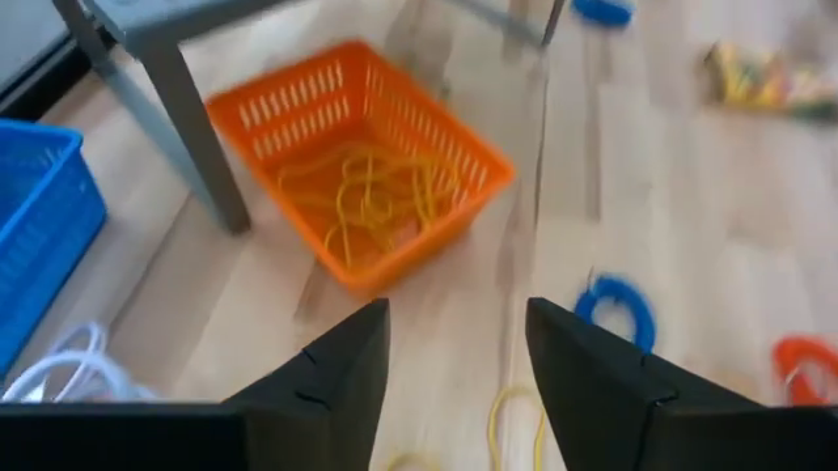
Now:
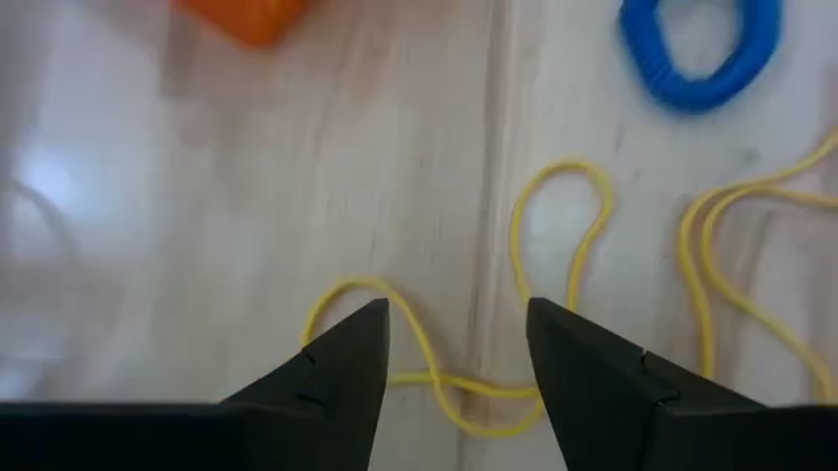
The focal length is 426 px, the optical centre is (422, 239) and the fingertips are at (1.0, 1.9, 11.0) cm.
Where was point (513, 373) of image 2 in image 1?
out of view
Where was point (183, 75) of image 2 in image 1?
[311, 311]
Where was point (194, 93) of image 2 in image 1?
[317, 323]
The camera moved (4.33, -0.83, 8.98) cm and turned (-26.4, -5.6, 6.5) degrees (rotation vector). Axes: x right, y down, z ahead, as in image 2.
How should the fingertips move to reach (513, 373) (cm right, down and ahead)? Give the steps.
Same point in image 1: out of view, so can't triangulate
Estimated depth: about 12.9 cm
Right of the camera = (x - centre x) * depth / focal length = (513 - 422) * 12.9 / 426 = 2.8 cm
Down from the camera = (y - centre y) * depth / focal length = (373 - 239) * 12.9 / 426 = 4.1 cm
From the fingertips = (right, down, depth) - fingertips = (2.8, 4.1, 12.9) - (1.0, 1.9, 11.0) = (1.8, 2.2, 1.9) cm
Between the fingers? no
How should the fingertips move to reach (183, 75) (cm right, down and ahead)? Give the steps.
Same point in image 1: (311, 311)
Lens distortion: small
Without the rotation = (311, 311) rotated by (26.4, 5.6, -6.5) degrees = (351, 121)
Disparity in x = 351 - 183 = 168 px
Pixels from centre = 351 - 422 = -71 px
Depth = (focal length * move right - pixels from centre * move ahead) / disparity = (426 * 4.33 - (-71) * 8.98) / 168 = (1844.58 - (-637.58)) / 168 = 2482.16 / 168 = 14.8 cm
Right of the camera = (x - centre x) * depth / focal length = (183 - 422) * 14.8 / 426 = -8.3 cm
Down from the camera = (y - centre y) * depth / focal length = (75 - 239) * 14.8 / 426 = -5.7 cm
From the fingertips = (right, down, depth) - fingertips = (-8.3, -5.7, 14.8) - (1.0, 1.9, 11.0) = (-9.3, -7.6, 3.8) cm
Between the fingers? no
